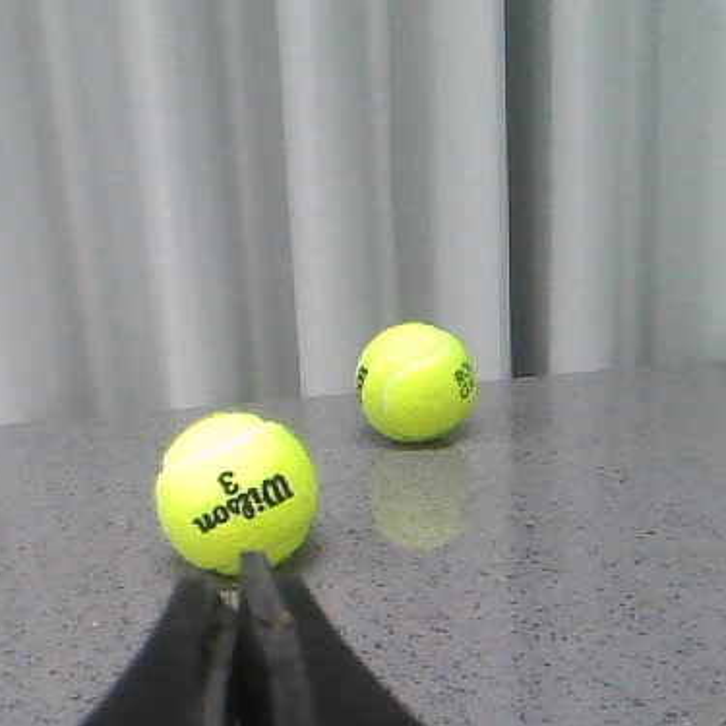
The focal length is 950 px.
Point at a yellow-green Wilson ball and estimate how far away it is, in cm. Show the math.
Position in the image: (237, 490)
Edge pixels: (158, 510), (316, 472)
Size in the image = √((316 − 158)² + (510 − 472)²) = 163 px
Physical size ≈ 6.7 cm
Depth = focal length × physical size / size in the image = 950 × 6.7 / 163 = 39.0 cm
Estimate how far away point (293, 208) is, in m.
0.64
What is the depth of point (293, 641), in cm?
9.8
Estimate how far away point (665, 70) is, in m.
0.63
